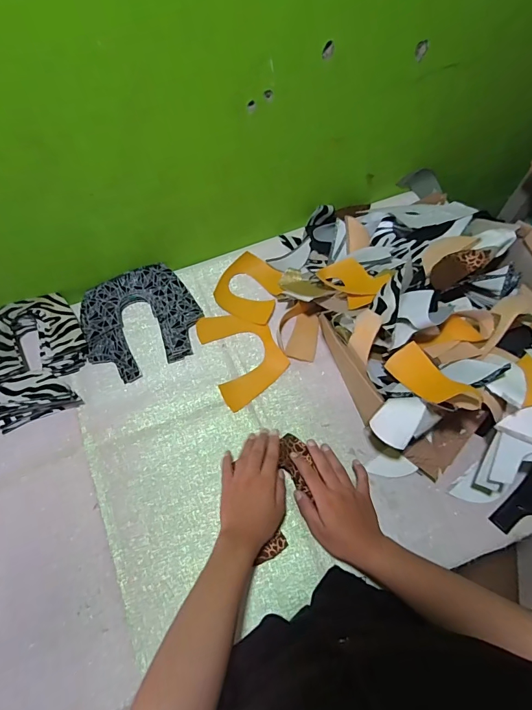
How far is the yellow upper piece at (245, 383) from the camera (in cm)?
65.0
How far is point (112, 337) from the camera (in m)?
0.657
